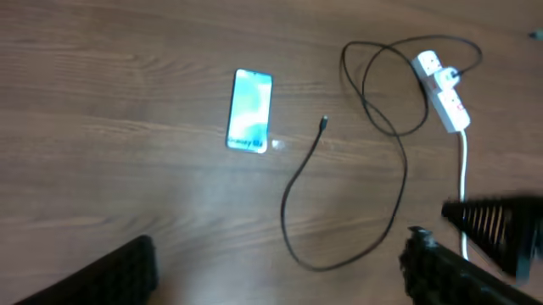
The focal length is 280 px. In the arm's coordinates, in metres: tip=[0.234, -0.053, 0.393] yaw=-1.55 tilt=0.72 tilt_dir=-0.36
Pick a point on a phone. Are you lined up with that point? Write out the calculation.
Phone: at (250, 110)
Going straight down, the gripper lands at: (197, 217)
Error right in the picture ≈ 0.085 m
Error up in the picture ≈ 0.199 m
Picture right, in the arm's axes = (cos(yaw), sin(yaw)) = (cos(-1.55), sin(-1.55)) = (0.021, -1.000)
Picture up, in the arm's axes = (-sin(yaw), cos(yaw)) = (1.000, 0.021)
Move = error right × picture right + error up × picture up = 0.085 × (0.021, -1.000) + 0.199 × (1.000, 0.021) = (0.201, -0.081) m
New position = tip + move = (0.234, -0.053) + (0.201, -0.081) = (0.435, -0.134) m
Distance to move = √(0.201² + (-0.081)²) = 0.217 m
Lined up (within 0.02 m)? 0.217 ≥ 0.02, so no
